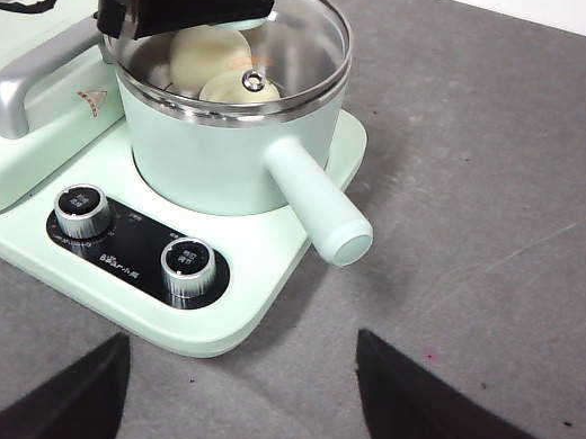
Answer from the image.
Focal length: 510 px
How far is the pot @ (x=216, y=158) from where the fingertips are in cm?
About 20.4cm.
